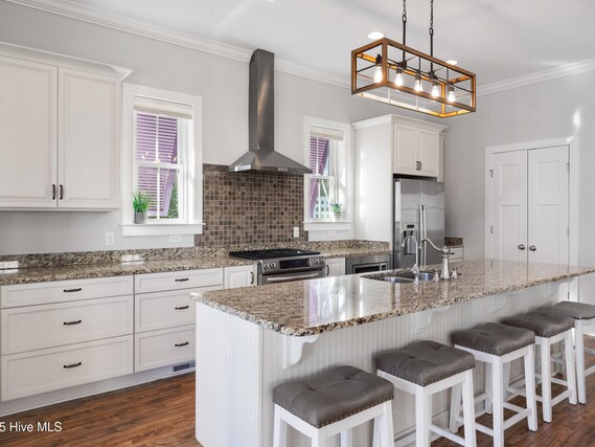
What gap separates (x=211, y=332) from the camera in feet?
7.06

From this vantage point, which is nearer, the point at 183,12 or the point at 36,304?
the point at 36,304

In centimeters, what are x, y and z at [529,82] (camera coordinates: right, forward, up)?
(278, 515, 169)

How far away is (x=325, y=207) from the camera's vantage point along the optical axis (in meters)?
5.34

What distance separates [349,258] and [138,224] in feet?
6.85

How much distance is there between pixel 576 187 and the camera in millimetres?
4756

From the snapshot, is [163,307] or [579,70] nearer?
[163,307]

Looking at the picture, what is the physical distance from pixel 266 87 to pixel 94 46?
5.24 feet

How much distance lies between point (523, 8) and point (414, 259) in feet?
8.77

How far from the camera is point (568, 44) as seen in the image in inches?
165

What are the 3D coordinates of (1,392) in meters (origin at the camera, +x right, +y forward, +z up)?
(-1.84, 2.70, -1.04)

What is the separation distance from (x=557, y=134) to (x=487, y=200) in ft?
3.67

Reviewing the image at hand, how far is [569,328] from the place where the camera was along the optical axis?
2.86m

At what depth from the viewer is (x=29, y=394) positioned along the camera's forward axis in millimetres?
2814

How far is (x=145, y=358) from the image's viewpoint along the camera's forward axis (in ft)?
10.8

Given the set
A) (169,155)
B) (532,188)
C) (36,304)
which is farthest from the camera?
(532,188)

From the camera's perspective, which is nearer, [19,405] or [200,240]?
[19,405]

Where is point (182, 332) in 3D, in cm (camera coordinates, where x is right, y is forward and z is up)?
(-92, 347, -87)

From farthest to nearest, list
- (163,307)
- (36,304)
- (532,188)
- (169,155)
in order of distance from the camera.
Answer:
(532,188)
(169,155)
(163,307)
(36,304)

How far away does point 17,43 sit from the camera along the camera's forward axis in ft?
10.7

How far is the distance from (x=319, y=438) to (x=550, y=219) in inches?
179

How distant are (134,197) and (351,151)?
8.92ft

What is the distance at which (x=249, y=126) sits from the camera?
4.47m
